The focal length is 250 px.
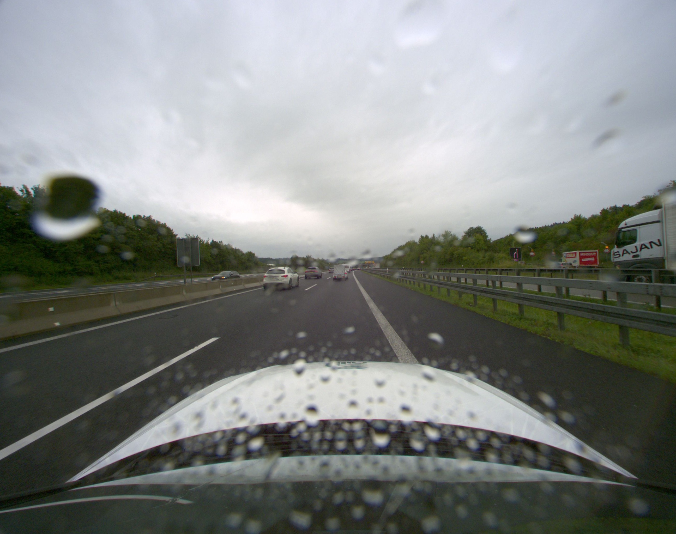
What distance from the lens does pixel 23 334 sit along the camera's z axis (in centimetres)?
600

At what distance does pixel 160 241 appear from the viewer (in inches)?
2064

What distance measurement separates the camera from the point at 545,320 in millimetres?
6859

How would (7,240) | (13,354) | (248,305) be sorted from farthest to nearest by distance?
(7,240), (248,305), (13,354)

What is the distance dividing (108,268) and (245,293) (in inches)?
1495

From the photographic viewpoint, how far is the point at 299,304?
1050cm

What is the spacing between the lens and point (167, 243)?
57.4 m

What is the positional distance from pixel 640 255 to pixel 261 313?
17187 mm

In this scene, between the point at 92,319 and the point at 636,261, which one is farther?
the point at 636,261

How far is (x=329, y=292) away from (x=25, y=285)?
34.7 metres

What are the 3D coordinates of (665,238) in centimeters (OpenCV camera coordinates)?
(1393, -113, 1091)

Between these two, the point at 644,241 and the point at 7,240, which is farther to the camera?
the point at 7,240

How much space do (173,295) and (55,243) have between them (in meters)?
35.3

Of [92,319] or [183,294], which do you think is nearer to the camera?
[92,319]

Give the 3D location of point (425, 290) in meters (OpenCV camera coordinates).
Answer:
(5.22, 1.55, 16.02)

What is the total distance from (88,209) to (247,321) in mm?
54203

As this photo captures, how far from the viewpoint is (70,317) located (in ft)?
23.5

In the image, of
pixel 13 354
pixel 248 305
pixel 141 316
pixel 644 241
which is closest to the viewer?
pixel 13 354

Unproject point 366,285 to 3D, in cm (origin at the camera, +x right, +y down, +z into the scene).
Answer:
(188, 160, 2024)

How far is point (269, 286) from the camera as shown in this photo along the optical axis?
1800 cm

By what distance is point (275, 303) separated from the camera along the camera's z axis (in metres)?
11.0

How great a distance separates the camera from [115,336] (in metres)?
5.87

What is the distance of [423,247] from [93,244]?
7481 centimetres
